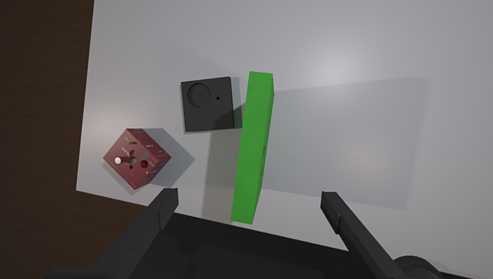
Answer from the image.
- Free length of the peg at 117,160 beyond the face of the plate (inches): 0.6
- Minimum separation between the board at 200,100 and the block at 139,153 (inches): 2.5
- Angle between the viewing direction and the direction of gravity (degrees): 9
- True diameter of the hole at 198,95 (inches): 1.8
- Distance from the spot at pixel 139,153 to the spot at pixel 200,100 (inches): 5.9
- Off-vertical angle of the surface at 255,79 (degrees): 90
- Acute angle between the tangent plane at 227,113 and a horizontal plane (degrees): 0
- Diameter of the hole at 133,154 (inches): 0.7
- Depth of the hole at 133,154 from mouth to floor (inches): 0.2
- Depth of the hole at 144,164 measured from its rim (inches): 0.5
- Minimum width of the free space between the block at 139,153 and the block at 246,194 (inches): 6.4
